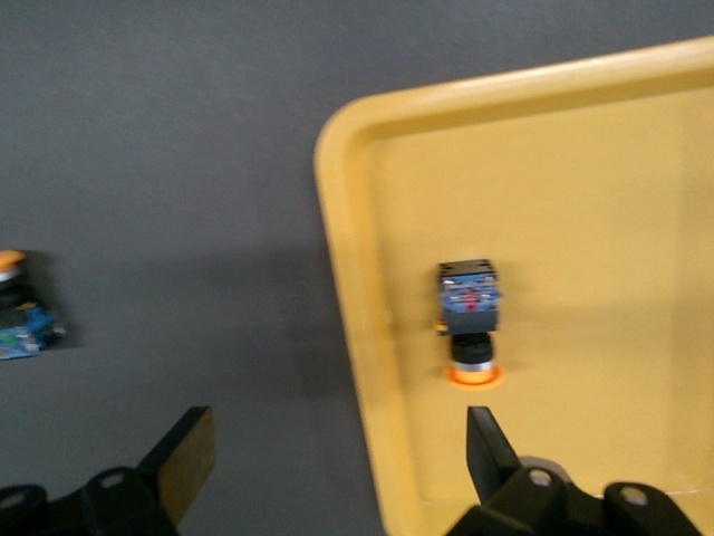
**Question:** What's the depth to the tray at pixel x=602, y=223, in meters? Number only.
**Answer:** 0.265

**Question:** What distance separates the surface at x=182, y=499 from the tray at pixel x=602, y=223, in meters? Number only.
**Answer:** 0.264

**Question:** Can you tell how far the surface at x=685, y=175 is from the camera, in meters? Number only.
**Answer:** 0.252

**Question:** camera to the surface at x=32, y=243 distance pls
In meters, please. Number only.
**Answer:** 0.318

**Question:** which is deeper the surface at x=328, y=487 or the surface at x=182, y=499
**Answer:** surface at x=328, y=487

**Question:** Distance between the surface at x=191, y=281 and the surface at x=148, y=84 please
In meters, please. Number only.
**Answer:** 0.134

